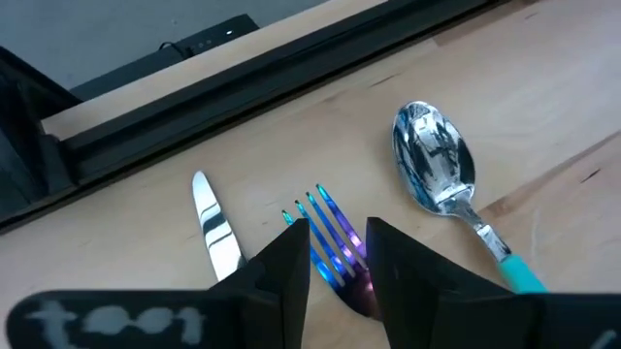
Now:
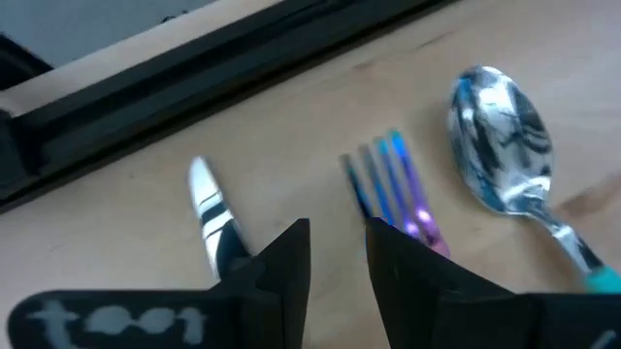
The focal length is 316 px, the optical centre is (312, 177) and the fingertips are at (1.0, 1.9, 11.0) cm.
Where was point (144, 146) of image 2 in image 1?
[156, 163]
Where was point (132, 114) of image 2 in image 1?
[151, 138]
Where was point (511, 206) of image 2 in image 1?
[443, 208]
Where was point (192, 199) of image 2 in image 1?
[194, 206]
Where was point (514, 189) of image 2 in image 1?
[445, 194]
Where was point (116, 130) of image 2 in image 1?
[138, 150]
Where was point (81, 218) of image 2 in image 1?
[104, 221]
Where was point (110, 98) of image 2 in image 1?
[135, 125]
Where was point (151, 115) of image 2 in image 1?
[166, 138]
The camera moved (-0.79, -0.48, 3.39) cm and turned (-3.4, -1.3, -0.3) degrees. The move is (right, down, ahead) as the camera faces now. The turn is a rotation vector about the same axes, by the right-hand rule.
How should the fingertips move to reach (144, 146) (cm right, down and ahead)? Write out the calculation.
In image 1: (156, 163)
Lens distortion: small
Without the rotation = (156, 163) rotated by (3.4, 1.3, 0.3) degrees = (164, 144)
Disparity in x = 164 - 144 = 20 px
Pixels from centre = 164 - 312 = -148 px
Depth = (focal length * move right - pixels from centre * move ahead) / disparity = (316 * (-0.79) - (-148) * 3.39) / 20 = (-249.64 - (-501.72)) / 20 = 252.08 / 20 = 12.6 cm
Right of the camera = (x - centre x) * depth / focal length = (144 - 312) * 12.6 / 316 = -6.7 cm
Down from the camera = (y - centre y) * depth / focal length = (146 - 177) * 12.6 / 316 = -1.2 cm
From the fingertips = (right, down, depth) - fingertips = (-6.7, -1.2, 12.6) - (1.0, 1.9, 11.0) = (-7.7, -3.1, 1.6) cm
Would the fingertips close on that exact spot? no
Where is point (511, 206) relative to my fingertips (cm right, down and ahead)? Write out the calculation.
In image 1: (443, 208)
Lens distortion: small
Without the rotation = (443, 208) rotated by (3.4, 1.3, 0.3) degrees = (451, 190)
Disparity in x = 451 - 511 = -60 px
Pixels from centre = 451 - 312 = 139 px
Depth = (focal length * move right - pixels from centre * move ahead) / disparity = (316 * (-0.79) - 139 * 3.39) / (-60) = (-249.64 - 471.21) / (-60) = -720.85 / (-60) = 12.0 cm
Right of the camera = (x - centre x) * depth / focal length = (511 - 312) * 12.0 / 316 = 7.6 cm
Down from the camera = (y - centre y) * depth / focal length = (206 - 177) * 12.0 / 316 = 1.1 cm
From the fingertips = (right, down, depth) - fingertips = (7.6, 1.1, 12.0) - (1.0, 1.9, 11.0) = (6.6, -0.8, 1.0) cm
Would the fingertips close on that exact spot? no
